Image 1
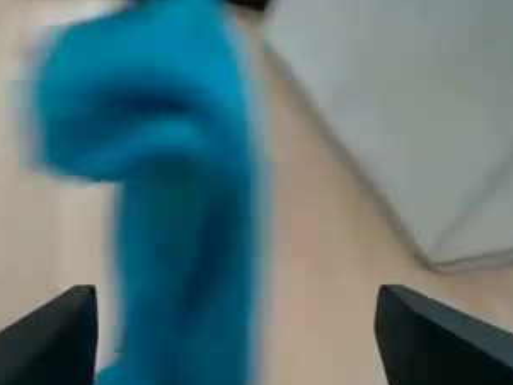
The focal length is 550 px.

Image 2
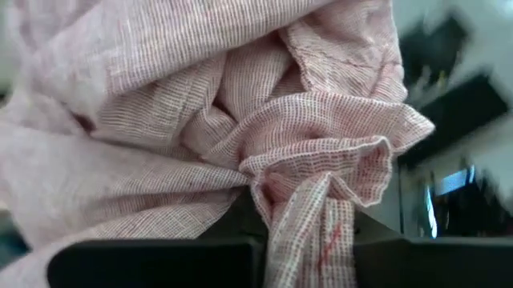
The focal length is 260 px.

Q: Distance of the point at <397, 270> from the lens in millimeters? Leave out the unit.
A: 40
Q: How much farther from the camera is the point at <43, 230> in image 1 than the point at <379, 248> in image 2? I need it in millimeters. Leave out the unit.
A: 248
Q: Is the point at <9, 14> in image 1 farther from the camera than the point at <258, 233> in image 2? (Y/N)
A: Y
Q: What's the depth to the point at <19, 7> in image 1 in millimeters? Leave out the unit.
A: 453
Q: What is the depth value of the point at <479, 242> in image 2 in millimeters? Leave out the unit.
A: 35
